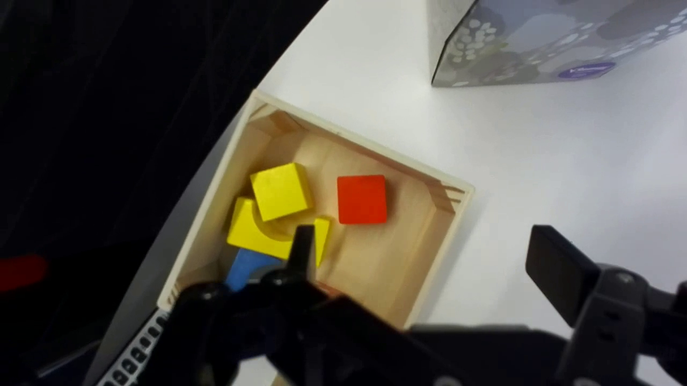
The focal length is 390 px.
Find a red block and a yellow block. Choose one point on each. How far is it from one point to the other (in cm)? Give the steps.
Red block: pixel (361, 189), depth ≈ 23.6 cm
Yellow block: pixel (280, 183), depth ≈ 23.7 cm
Difference in the image plane ≈ 4.9 cm
Depth difference = 23.7 - 23.6 = 0.1 cm
Straight-line distance = √(difference in the image plane² + depth difference²) = √(4.9² + 0.1²) = 4.9 cm
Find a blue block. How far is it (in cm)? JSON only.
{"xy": [251, 260], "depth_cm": 25.5}
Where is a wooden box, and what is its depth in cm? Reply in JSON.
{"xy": [382, 256], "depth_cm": 26.5}
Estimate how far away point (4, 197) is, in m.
1.12
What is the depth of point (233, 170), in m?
0.23
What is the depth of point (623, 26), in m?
0.17
